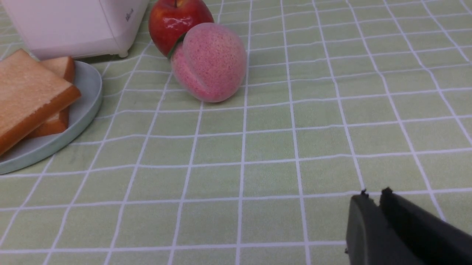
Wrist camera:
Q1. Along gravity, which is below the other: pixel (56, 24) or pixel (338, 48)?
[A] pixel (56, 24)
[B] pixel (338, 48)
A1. B

